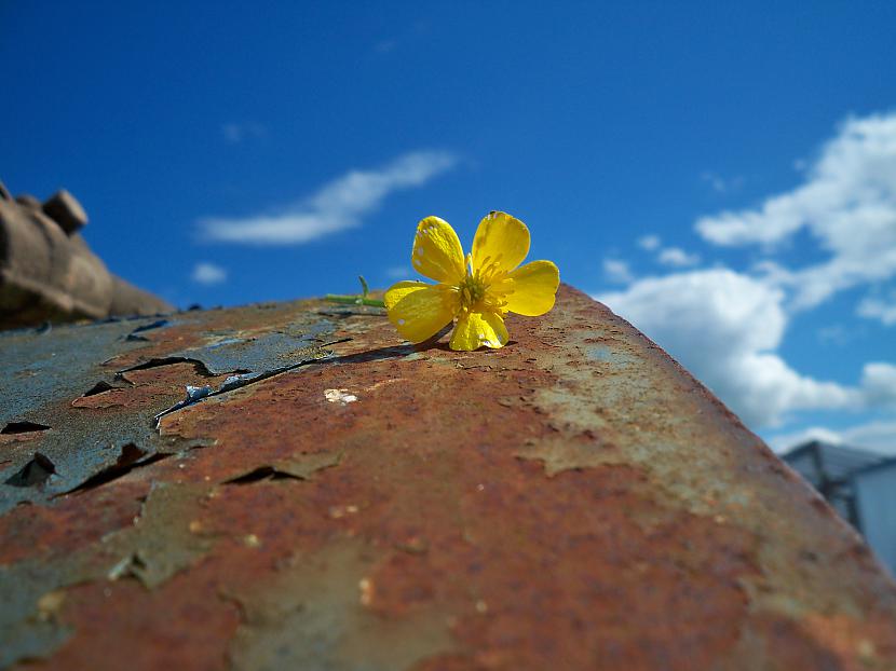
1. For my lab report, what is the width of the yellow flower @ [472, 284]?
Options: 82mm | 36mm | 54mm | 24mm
24mm
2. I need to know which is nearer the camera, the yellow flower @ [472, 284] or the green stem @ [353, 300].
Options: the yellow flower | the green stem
the yellow flower
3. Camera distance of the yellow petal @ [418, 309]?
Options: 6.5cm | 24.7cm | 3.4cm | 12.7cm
12.7cm
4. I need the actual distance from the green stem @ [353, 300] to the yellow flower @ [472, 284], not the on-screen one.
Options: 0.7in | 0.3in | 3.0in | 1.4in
1.4in
